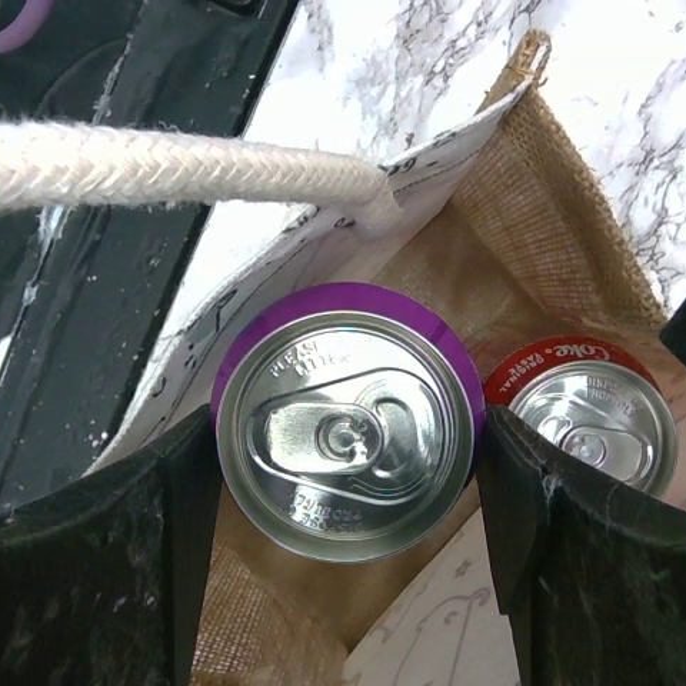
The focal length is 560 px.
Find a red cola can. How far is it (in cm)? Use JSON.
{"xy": [590, 415], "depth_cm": 16.2}
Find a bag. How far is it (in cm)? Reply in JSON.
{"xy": [548, 229], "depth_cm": 15.8}
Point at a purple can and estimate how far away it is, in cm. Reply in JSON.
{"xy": [343, 429], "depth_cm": 11.7}
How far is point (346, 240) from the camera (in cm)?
15.4
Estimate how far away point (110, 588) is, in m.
0.078
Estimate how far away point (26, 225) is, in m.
0.273
